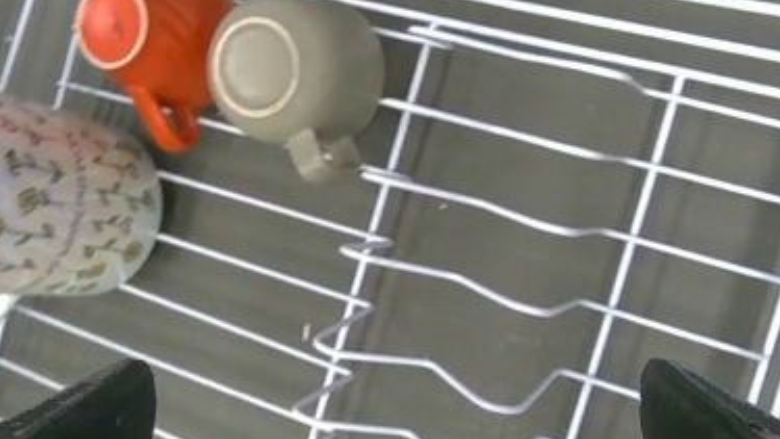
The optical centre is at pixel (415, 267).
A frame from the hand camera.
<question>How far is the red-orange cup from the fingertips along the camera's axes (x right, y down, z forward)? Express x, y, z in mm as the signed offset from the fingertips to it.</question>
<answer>[-109, -121, 190]</answer>
